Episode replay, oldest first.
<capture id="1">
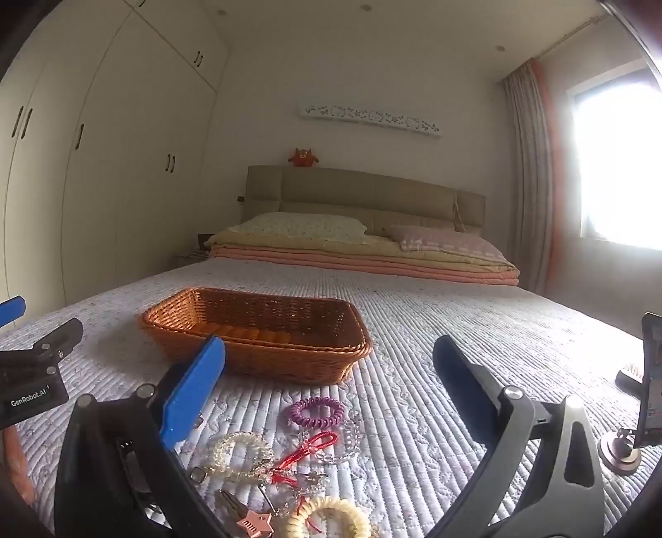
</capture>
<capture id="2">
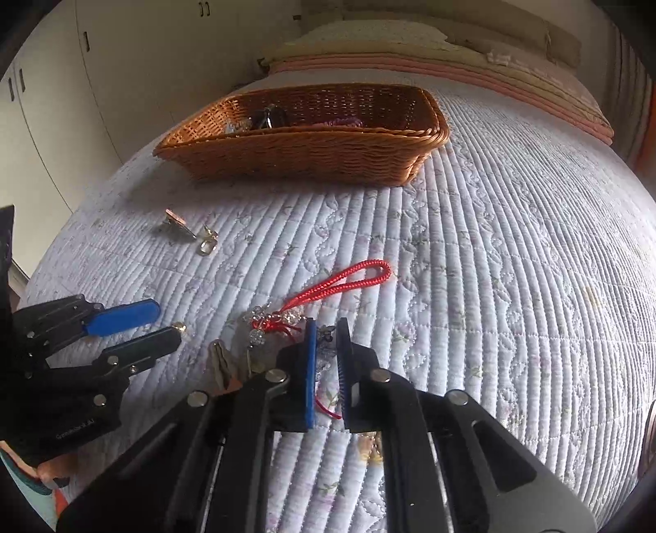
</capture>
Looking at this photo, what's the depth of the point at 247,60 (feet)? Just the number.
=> 4.6
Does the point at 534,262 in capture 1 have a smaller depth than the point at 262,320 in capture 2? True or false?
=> false
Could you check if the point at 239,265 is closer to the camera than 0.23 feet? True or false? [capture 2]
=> false
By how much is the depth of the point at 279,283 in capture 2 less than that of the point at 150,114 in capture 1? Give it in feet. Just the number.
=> 3.1
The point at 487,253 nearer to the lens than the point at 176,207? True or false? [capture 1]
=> true
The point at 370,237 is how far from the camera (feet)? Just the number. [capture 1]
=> 4.3
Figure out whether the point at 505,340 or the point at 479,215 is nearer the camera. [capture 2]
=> point at 505,340
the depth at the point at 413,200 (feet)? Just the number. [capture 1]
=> 5.8
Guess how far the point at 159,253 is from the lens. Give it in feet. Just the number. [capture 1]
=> 5.0
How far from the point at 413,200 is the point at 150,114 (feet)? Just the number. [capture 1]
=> 6.4
